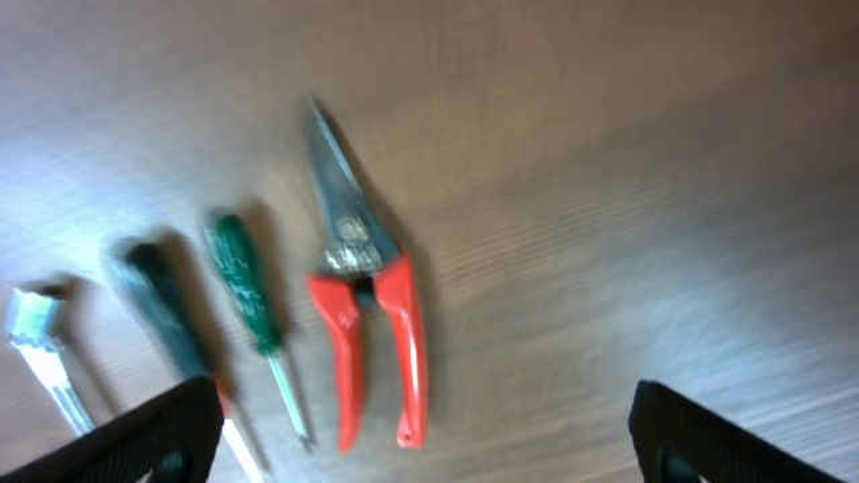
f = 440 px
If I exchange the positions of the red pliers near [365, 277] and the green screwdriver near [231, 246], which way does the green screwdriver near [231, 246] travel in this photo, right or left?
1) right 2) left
1)
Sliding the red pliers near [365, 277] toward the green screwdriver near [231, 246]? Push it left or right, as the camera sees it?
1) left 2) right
1)
